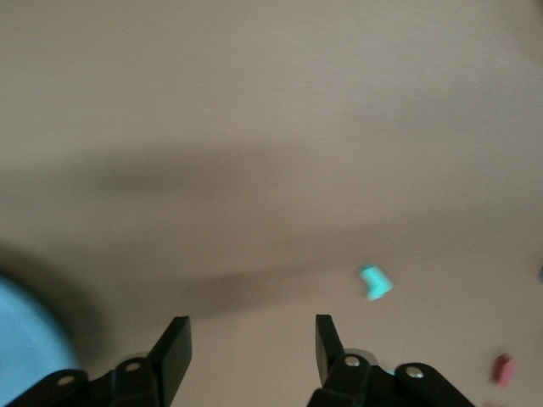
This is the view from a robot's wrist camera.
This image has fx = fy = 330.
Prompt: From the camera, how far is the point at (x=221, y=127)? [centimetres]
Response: 21.4 centimetres

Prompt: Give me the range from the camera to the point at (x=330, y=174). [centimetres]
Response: 23.0 centimetres

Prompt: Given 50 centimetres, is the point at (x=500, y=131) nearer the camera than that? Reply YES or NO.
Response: YES

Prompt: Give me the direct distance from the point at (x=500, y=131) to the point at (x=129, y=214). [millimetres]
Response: 268 millimetres

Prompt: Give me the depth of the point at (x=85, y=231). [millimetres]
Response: 222 millimetres

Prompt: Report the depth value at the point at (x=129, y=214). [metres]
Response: 0.223 metres

